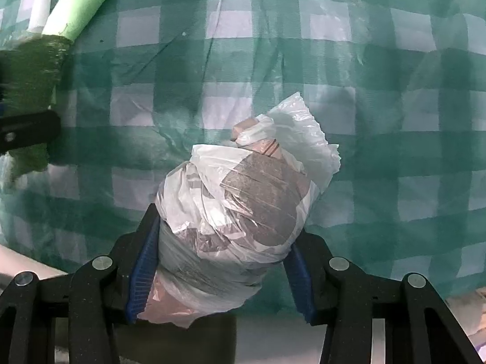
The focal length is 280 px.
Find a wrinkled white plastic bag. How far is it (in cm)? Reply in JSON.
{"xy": [232, 208], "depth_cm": 8.0}
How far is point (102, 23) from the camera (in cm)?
18.7
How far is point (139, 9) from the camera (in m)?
0.181
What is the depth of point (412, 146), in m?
0.149
